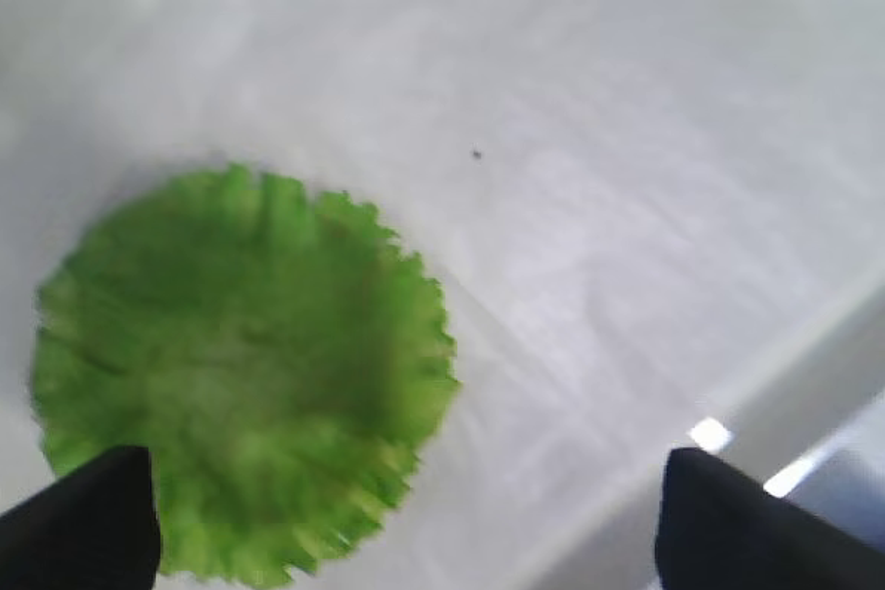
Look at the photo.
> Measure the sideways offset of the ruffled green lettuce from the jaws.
4.6 cm to the left
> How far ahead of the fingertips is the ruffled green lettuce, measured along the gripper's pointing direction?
roughly 8.2 cm
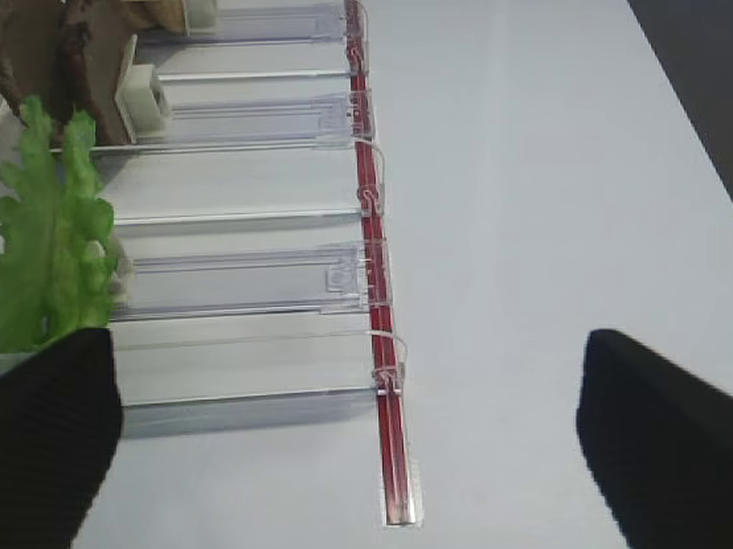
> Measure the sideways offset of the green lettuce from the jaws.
11.8 cm to the left
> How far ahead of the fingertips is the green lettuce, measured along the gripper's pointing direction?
roughly 13.2 cm
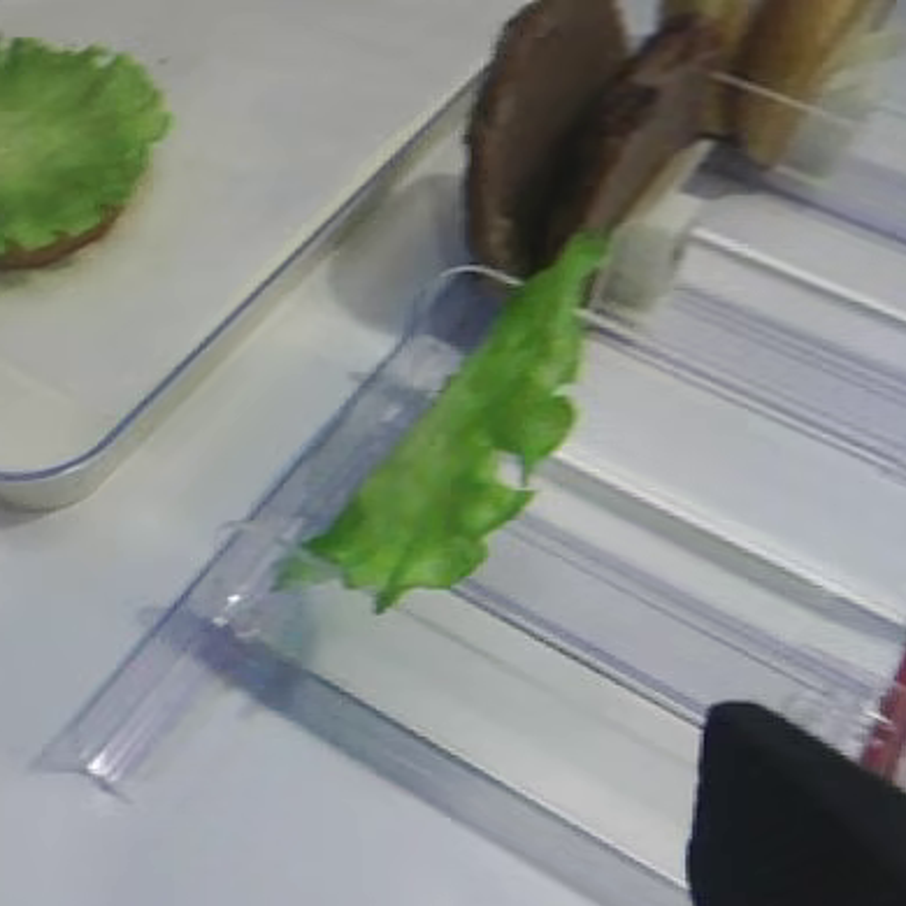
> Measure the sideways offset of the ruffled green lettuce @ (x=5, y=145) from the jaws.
10.5 cm to the left
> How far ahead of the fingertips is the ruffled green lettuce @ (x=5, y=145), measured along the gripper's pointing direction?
roughly 32.3 cm
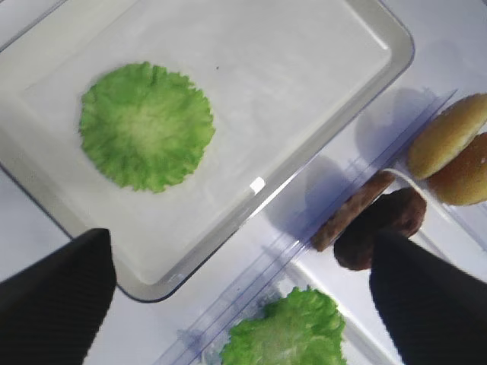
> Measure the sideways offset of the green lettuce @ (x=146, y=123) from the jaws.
8.7 cm to the left
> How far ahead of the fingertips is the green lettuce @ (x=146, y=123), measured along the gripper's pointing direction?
roughly 22.1 cm
